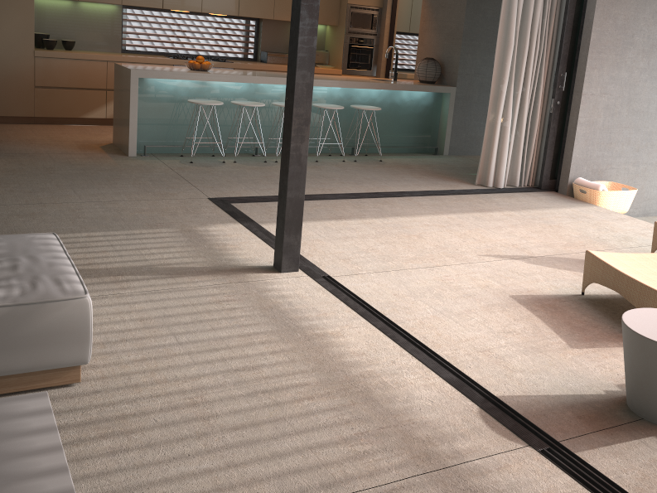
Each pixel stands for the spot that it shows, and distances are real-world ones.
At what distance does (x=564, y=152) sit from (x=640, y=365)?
16.4 ft

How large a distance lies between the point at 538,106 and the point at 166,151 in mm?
4042

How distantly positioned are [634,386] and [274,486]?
65.3 inches

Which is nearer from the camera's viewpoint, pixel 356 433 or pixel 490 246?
pixel 356 433

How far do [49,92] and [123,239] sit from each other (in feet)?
16.2

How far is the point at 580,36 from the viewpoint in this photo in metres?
7.39

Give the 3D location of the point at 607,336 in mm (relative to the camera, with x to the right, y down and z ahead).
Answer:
(1551, 501, 4047)

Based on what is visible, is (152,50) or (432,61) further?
(152,50)

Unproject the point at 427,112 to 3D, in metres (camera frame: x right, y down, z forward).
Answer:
(1.28, -1.75, 9.39)

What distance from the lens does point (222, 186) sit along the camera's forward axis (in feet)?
22.0

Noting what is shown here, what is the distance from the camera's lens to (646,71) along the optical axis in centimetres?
776

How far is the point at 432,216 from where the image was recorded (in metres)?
6.36

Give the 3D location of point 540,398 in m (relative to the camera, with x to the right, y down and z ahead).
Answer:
(0.95, 0.68, 3.30)

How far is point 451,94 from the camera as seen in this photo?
929 cm

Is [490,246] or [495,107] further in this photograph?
[495,107]

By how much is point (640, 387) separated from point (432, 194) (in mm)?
4176

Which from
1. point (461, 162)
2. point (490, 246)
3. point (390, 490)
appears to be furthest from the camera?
point (461, 162)

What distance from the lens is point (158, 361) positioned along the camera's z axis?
333 centimetres

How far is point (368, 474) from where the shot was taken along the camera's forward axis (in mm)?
2631

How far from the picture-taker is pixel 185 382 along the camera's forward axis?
3.17 m

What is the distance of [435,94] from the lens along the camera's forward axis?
9.37m

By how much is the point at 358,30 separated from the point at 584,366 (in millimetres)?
8024

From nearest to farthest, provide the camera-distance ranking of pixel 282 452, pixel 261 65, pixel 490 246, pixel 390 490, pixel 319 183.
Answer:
pixel 390 490 → pixel 282 452 → pixel 490 246 → pixel 319 183 → pixel 261 65
